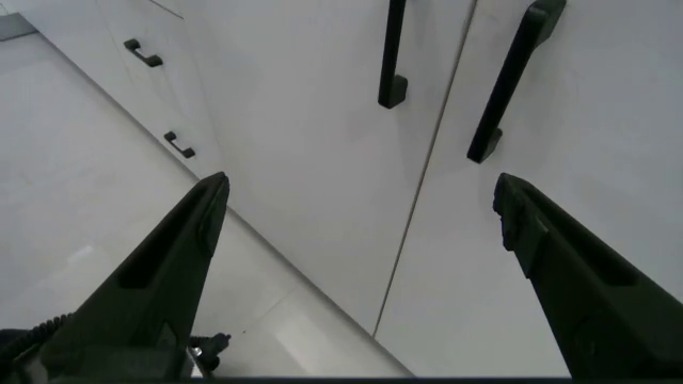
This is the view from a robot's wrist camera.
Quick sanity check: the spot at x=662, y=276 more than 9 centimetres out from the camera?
yes

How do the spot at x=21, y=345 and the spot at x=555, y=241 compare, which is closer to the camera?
The spot at x=555, y=241 is the nearer one.

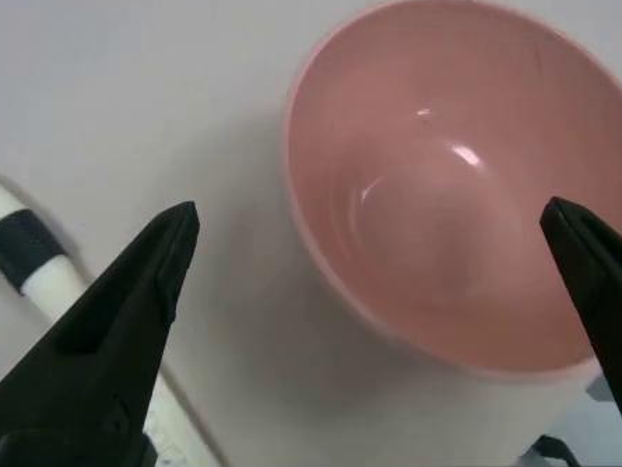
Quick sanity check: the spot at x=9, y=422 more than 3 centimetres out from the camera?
yes

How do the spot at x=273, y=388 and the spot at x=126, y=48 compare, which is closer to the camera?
The spot at x=273, y=388 is the nearer one.

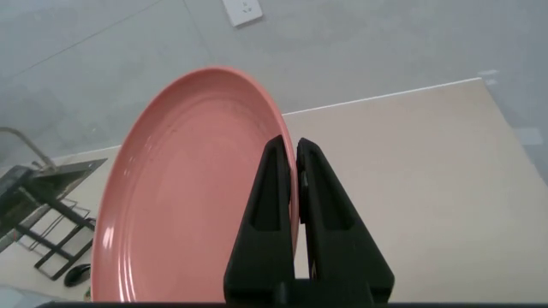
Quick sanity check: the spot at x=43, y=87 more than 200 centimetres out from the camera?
no

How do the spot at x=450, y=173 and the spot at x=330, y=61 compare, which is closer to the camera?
The spot at x=450, y=173 is the nearer one.

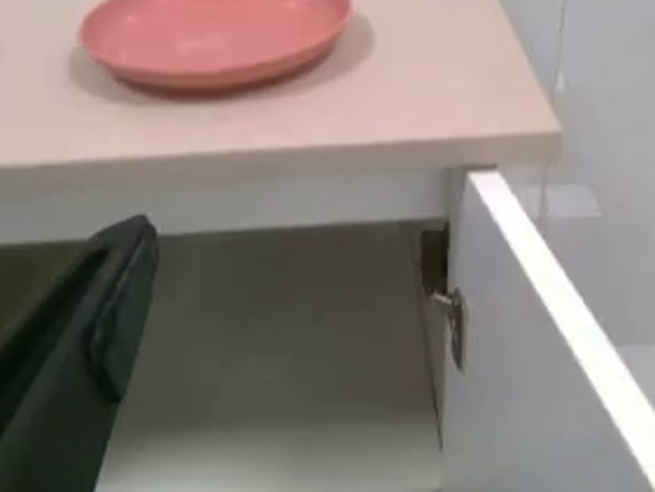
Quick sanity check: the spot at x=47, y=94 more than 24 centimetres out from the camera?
yes

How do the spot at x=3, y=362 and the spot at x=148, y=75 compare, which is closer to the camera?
The spot at x=3, y=362 is the nearer one.

